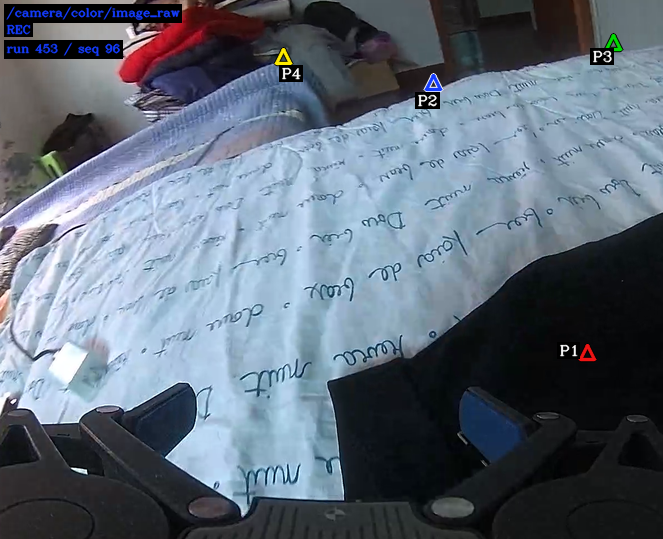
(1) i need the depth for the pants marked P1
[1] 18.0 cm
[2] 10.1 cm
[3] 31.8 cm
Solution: [1]
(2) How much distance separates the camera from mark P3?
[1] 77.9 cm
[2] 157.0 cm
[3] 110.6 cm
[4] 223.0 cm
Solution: [3]
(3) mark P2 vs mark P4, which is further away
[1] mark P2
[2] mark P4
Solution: [1]
